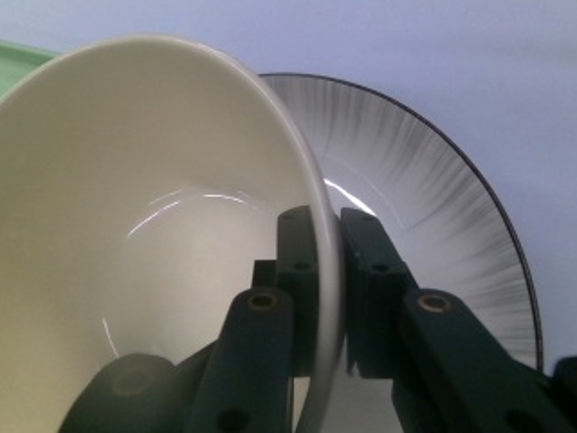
Prompt: I'm wondering how far pixel 54,224 is from pixel 199,332. Give it in centimeters. Just the number.
Response: 7.3

Prompt: Need the closer of pixel 253,336 and pixel 148,316 to the camera.
Response: pixel 253,336

Prompt: Where along the depth axis is pixel 54,224, counting from the camera? Give it in centimeters. Just the number.
Response: 15.2

Prompt: Tell me the distance between the camera and pixel 540,22. Give it in centimeters. Just the number.
Response: 17.2

Prompt: Work out how far pixel 47,285 is from pixel 540,22. Give it in centimeters. Just the number.
Response: 23.5

Prompt: Is pixel 47,285 more distant from the camera than 30 cm?
Response: No.

